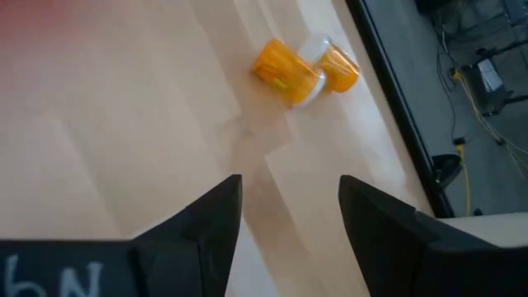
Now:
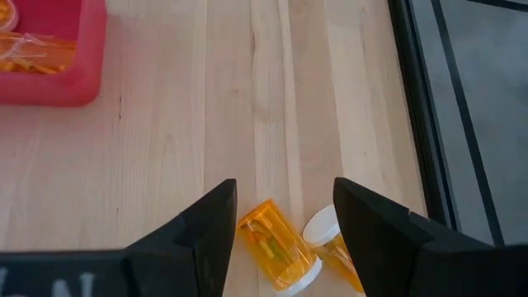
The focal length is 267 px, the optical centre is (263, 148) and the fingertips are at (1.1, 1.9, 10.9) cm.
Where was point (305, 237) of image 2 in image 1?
[305, 59]
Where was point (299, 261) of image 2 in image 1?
[307, 80]
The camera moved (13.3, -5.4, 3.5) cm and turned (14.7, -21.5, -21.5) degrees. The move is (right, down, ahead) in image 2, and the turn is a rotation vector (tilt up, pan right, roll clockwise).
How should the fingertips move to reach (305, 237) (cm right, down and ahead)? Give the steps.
Same point in image 1: (305, 59)
Lens distortion: small
With the camera's turn undone = (305, 59) rotated by (-14.7, 21.5, 21.5) degrees = (435, 166)
Disparity in x = 435 - 305 = 130 px
Pixels from centre = 435 - 263 = 172 px
Depth = (focal length * move right - pixels from centre * move ahead) / disparity = (267 * 13.3 - 172 * 3.5) / 130 = (3551.1 - 602) / 130 = 2949.1 / 130 = 22.7 cm
Right of the camera = (x - centre x) * depth / focal length = (305 - 263) * 22.7 / 267 = 3.6 cm
Down from the camera = (y - centre y) * depth / focal length = (237 - 148) * 22.7 / 267 = 7.6 cm
Offset = (right, down, depth) - fingertips = (3.6, 7.6, 22.7) - (1.1, 1.9, 10.9) = (2.5, 5.7, 11.8) cm
Between the fingers? no
